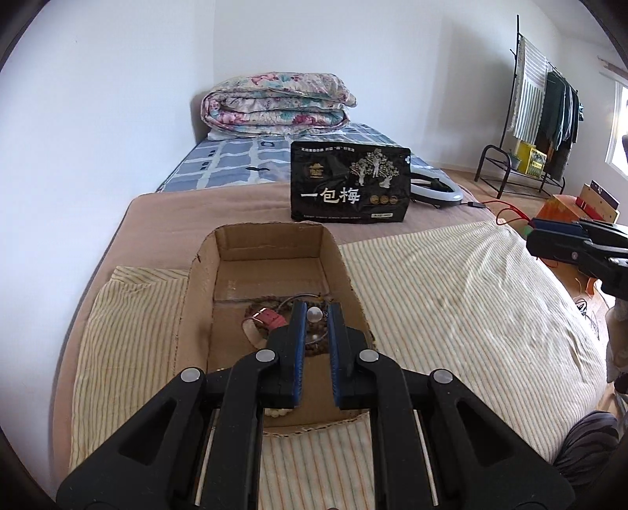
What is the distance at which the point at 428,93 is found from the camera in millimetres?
1439

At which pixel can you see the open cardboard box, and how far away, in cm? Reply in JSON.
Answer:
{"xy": [271, 251], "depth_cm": 35.4}

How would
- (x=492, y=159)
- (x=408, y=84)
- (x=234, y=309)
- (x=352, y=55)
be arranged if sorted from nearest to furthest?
(x=234, y=309) < (x=352, y=55) < (x=408, y=84) < (x=492, y=159)

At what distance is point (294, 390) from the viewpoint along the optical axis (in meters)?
0.067

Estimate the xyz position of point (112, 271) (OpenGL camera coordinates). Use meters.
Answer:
(-0.350, -0.041, -0.308)

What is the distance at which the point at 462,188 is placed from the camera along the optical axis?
68.9 cm

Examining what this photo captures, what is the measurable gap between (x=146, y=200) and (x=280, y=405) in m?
0.589

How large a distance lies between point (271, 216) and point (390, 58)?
160.4 centimetres

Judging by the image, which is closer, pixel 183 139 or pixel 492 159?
pixel 183 139

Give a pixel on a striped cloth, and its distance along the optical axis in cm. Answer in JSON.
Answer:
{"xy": [451, 297], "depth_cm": 32.1}

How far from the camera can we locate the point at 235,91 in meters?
0.861

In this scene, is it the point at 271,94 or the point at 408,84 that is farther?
the point at 408,84

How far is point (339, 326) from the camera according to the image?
0.320 feet

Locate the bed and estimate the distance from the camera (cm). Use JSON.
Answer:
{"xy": [165, 212], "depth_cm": 45.4}

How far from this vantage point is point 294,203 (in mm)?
436

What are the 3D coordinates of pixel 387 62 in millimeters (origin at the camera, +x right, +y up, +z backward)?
(502, 1290, -1265)

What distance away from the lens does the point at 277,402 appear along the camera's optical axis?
6.5cm

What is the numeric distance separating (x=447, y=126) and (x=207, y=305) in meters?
2.149

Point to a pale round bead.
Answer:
(314, 314)

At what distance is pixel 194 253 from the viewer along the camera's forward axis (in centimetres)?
36.7

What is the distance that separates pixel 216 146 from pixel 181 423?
3.554 ft
